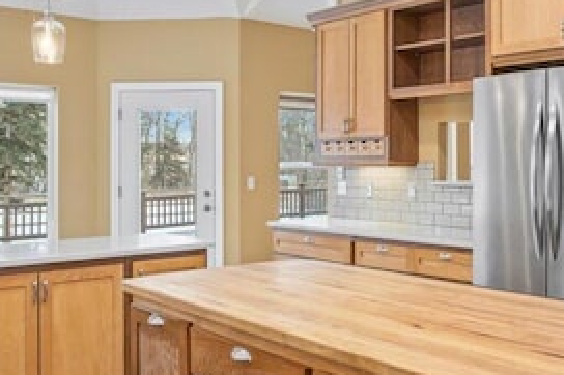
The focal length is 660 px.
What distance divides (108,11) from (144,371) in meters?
4.97

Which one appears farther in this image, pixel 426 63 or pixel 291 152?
pixel 291 152

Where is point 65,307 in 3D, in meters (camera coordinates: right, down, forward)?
(-0.99, 0.56, 3.42)

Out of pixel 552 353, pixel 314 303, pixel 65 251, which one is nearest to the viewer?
pixel 552 353

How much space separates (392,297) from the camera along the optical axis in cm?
204

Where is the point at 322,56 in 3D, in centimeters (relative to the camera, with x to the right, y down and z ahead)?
(32, -99, 503)

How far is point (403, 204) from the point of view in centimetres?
475

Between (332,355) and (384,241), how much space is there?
8.54 ft

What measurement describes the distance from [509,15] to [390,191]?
6.19 feet

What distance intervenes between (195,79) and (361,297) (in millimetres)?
4925

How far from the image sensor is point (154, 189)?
6.83 metres

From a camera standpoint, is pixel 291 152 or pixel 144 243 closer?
pixel 144 243

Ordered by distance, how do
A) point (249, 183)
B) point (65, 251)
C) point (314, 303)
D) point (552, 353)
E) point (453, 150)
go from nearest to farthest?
point (552, 353) → point (314, 303) → point (65, 251) → point (453, 150) → point (249, 183)

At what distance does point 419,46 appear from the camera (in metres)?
4.36

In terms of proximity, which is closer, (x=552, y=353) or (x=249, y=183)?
(x=552, y=353)

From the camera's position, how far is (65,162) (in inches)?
263

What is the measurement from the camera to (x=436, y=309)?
1850 mm

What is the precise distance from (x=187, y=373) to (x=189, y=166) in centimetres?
471

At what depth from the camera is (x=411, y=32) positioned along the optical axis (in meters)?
4.55

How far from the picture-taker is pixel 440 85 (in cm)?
410

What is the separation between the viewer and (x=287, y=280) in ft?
7.81

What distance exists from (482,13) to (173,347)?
2.94 meters

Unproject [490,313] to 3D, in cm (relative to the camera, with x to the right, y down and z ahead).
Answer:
(58, 36, 178)
